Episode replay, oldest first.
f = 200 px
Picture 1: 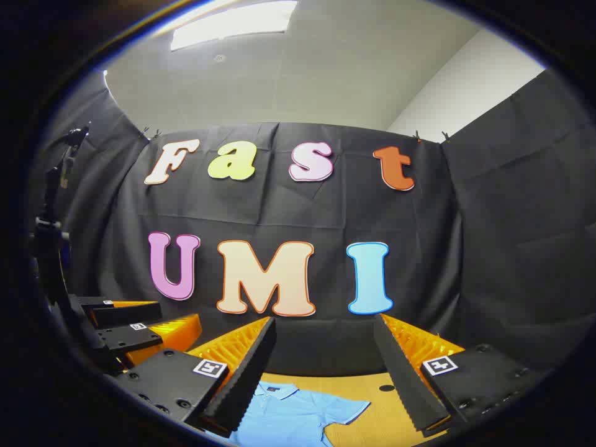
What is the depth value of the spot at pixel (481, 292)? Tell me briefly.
Maybe 51 cm.
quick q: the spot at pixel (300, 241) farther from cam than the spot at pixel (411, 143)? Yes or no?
No.
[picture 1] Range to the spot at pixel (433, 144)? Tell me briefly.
Maybe 100 cm.
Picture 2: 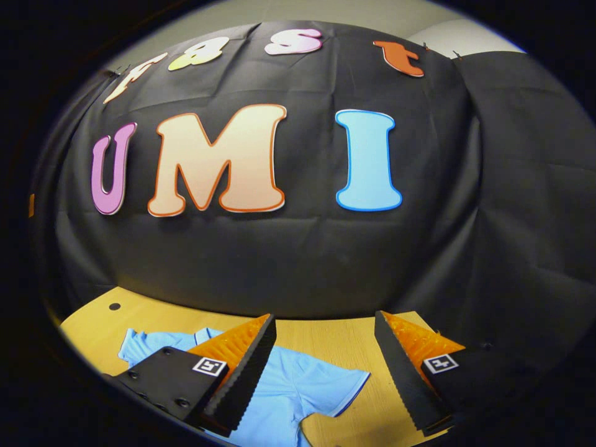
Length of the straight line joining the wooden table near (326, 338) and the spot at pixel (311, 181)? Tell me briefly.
About 41 cm.
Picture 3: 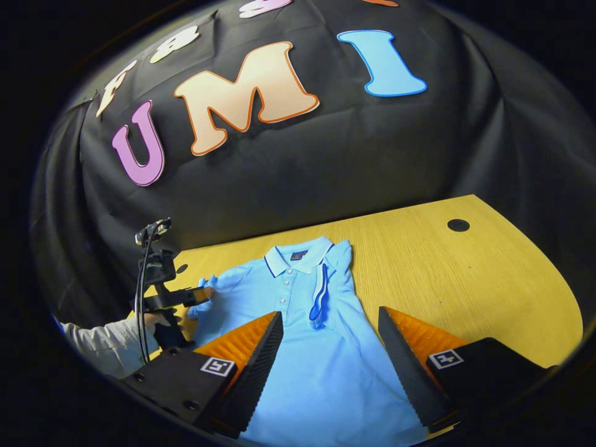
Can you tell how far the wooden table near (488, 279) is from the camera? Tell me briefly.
It's roughly 20 cm from the lens.
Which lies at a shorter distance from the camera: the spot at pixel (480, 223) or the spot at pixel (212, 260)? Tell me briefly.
The spot at pixel (480, 223) is closer to the camera.
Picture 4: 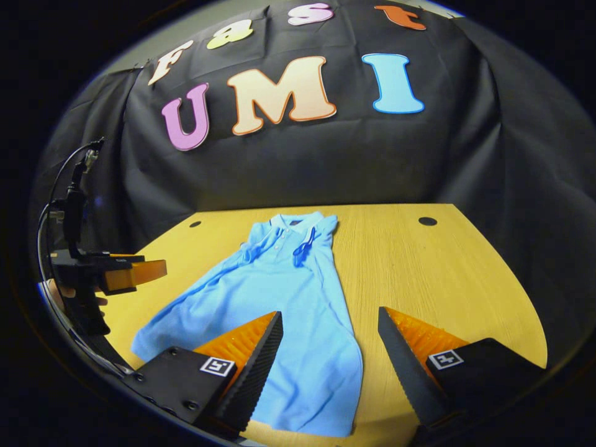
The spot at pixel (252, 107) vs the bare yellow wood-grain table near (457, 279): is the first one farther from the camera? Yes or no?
Yes.
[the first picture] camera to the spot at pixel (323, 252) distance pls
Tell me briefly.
The spot at pixel (323, 252) sits about 69 cm away.
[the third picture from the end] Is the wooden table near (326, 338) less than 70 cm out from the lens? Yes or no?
Yes.
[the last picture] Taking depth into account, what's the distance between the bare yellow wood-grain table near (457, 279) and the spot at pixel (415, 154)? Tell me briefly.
Close to 46 cm.
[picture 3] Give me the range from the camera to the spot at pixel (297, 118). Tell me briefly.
About 40 cm.
